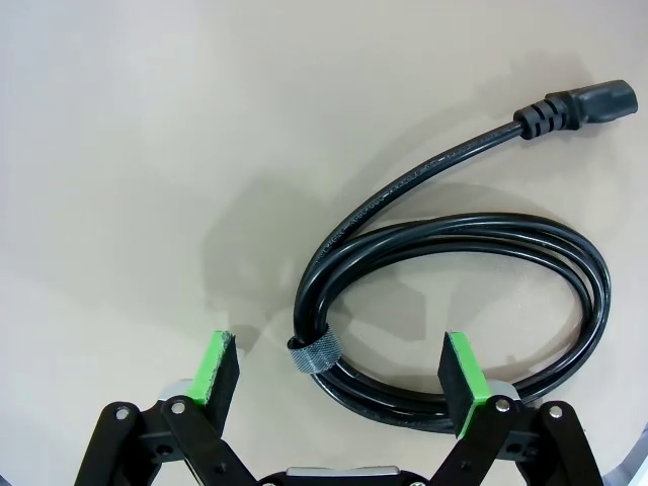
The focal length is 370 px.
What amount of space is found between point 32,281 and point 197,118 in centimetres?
12.2

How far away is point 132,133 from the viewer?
0.421 ft

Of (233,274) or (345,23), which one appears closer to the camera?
(345,23)

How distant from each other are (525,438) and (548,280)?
94 millimetres

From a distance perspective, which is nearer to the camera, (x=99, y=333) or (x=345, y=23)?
(x=345, y=23)

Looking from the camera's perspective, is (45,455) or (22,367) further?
(45,455)

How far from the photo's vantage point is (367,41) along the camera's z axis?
122mm

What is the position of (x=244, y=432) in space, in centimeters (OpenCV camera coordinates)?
(-4.2, 9.5, 17.3)

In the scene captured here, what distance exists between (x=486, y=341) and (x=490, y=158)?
3.38 inches

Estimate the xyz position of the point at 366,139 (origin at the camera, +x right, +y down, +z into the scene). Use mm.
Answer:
(15, -43, 133)

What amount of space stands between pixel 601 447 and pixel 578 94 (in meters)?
0.263

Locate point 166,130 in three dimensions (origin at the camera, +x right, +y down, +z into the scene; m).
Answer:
(-0.062, -0.048, 0.129)

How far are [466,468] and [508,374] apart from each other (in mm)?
117

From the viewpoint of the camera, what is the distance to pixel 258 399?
16.7 cm

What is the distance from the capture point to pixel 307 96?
128mm

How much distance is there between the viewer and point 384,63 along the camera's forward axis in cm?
12.5

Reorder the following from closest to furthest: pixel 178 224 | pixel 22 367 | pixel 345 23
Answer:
pixel 345 23 → pixel 178 224 → pixel 22 367

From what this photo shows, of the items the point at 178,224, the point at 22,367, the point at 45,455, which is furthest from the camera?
the point at 45,455

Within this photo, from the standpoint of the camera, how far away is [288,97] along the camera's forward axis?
0.128 m

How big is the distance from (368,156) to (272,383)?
11.0 centimetres

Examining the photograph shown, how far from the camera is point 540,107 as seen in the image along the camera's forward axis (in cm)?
12.1

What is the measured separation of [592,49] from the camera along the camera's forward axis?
4.75 inches

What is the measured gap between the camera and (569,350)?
0.526 feet
